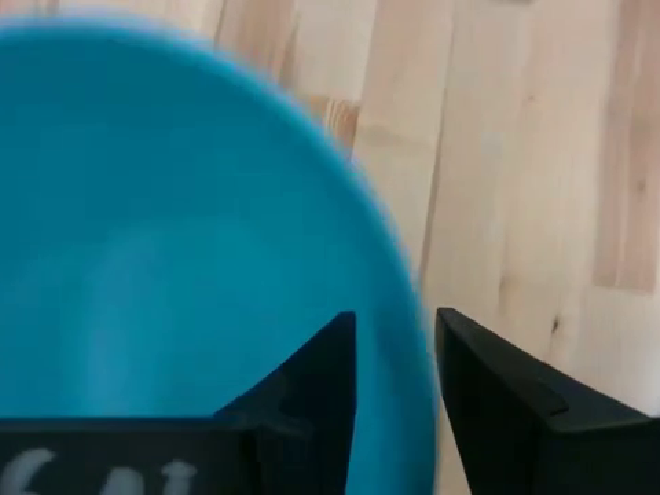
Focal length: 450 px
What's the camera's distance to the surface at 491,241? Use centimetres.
Around 23.2 cm.

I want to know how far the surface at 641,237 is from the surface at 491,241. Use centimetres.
Around 8.9 cm.

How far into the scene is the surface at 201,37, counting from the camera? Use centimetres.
Around 23.4 cm.

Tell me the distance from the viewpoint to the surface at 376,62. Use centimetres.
Around 23.9 cm.

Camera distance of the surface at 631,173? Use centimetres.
Around 24.3 cm.

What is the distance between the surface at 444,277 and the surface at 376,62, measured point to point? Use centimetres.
Around 12.1 cm.

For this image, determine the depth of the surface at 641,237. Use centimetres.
Around 23.9 cm.

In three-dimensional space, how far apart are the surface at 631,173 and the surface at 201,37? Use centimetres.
Around 24.7 cm.

